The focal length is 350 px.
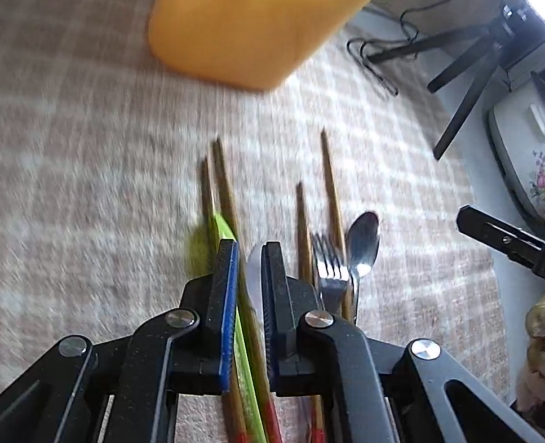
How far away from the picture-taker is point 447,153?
0.413 meters

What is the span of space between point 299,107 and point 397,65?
0.240 m

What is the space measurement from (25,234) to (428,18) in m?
0.696

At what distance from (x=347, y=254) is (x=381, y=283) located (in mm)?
46

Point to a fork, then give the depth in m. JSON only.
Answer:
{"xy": [331, 266], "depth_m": 0.239}

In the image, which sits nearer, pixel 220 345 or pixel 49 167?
pixel 220 345

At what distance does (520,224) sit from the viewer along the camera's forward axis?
20.01 inches

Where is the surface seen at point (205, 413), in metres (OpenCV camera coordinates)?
(-0.034, 0.110, 0.172)

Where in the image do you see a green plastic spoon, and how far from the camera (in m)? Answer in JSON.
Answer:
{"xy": [224, 229], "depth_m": 0.202}

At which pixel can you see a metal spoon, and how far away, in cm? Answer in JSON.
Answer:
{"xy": [362, 242], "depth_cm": 26.2}

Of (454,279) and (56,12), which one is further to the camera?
(454,279)

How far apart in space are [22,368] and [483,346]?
1.367ft

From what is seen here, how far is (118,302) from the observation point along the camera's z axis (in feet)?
0.550

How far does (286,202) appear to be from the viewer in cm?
24.7

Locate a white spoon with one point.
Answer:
(255, 274)

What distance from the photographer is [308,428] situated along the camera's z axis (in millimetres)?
199

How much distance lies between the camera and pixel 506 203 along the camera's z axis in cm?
49.3

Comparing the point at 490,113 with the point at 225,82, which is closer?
the point at 225,82

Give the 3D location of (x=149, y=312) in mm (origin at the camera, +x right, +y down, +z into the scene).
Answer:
(-64, 51, 175)

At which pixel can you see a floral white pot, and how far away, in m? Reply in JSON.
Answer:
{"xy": [534, 156], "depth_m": 0.455}

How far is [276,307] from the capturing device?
0.285 ft

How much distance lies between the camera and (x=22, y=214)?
0.494ft
